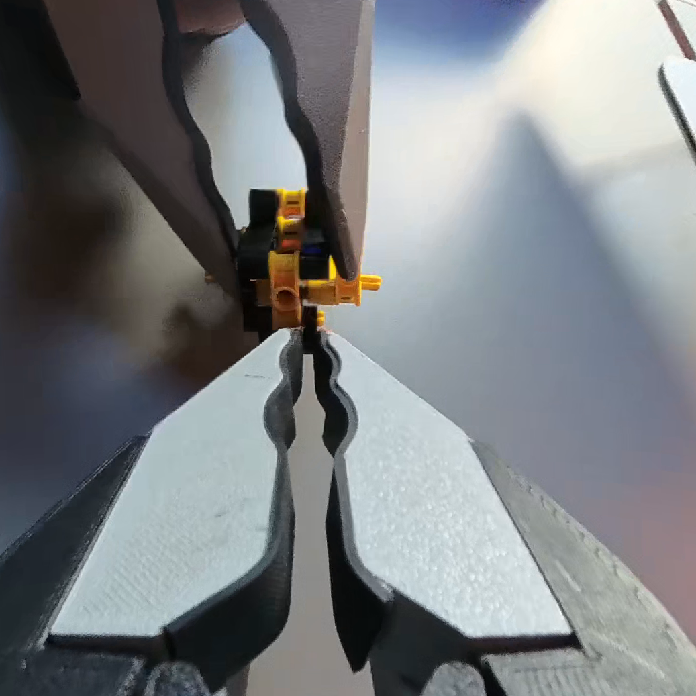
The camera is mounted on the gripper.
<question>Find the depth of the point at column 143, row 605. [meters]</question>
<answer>0.063 m</answer>
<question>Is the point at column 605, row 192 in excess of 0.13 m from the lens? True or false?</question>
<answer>True</answer>
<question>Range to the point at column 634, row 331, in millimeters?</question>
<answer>273 mm</answer>
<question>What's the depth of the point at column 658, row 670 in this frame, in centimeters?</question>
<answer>6.1 cm</answer>
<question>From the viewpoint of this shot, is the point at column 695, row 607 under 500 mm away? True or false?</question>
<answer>True</answer>
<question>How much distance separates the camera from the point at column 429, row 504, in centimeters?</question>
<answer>8.2 cm</answer>
